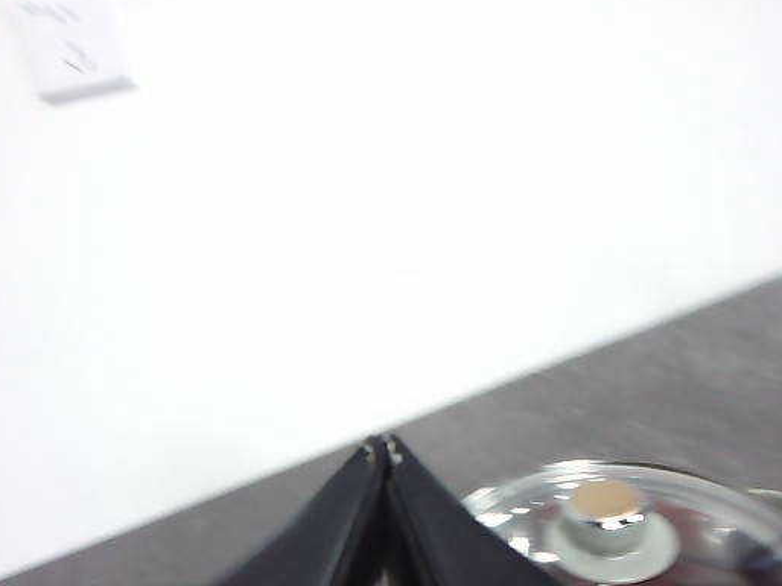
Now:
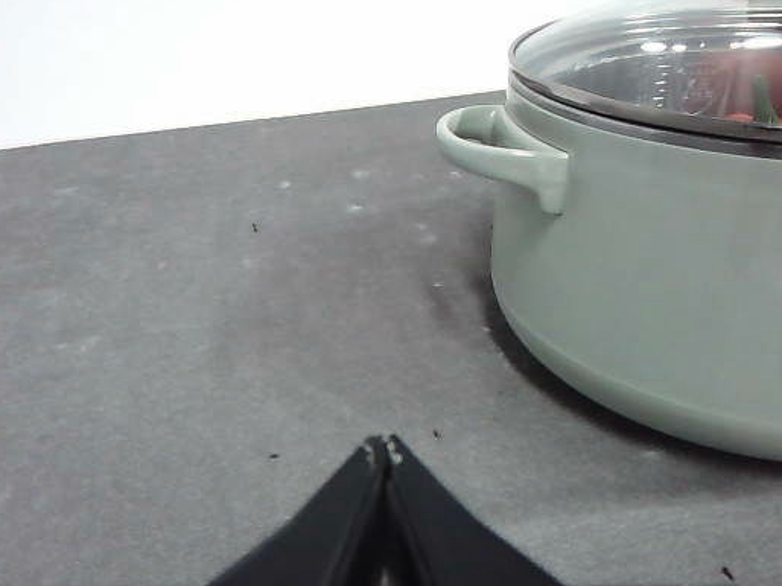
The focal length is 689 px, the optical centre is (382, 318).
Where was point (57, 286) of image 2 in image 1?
out of view
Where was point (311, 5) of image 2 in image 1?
[222, 406]
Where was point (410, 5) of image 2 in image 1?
[305, 383]
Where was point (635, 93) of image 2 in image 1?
hidden
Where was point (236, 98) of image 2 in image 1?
[167, 494]
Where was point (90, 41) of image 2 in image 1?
[28, 487]
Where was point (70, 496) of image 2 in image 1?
out of view
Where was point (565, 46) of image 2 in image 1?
hidden
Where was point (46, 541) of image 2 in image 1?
out of view
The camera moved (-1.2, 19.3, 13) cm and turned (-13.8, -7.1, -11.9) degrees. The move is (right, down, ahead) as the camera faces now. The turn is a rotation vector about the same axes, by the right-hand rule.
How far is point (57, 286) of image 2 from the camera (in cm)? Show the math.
Match in image 1: out of view, so can't triangulate
Depth ≈ 45.4 cm
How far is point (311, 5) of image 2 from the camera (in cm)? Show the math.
Match in image 1: (222, 406)
Lens distortion: small
Without the rotation = (222, 406) rotated by (13.8, 7.1, 11.9) degrees = (312, 215)
Shift in y = 215 − 5 = 210 px
Pixels from centre = 215 − 318 = -103 px
Depth = (focal length × move down − pixels from centre × move ahead) ÷ shift = (689 × 19.3 − (-103) × 13) ÷ 210 = (13297.7 − (-1339)) ÷ 210 = 14636.7 ÷ 210 = 69.7 cm
